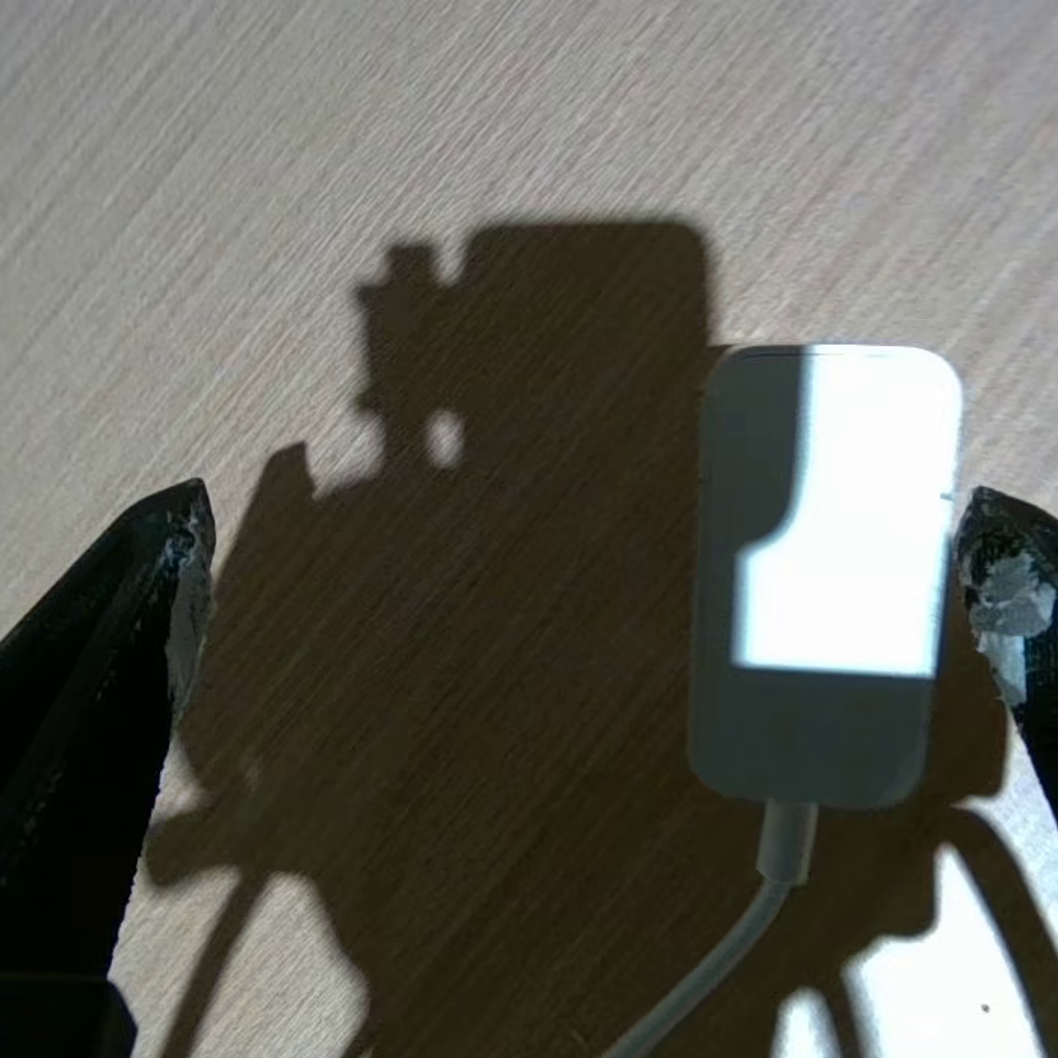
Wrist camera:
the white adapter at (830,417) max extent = 2.1 inches.
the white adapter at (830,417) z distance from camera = 4.3 inches.
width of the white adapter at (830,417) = 1.1 inches.
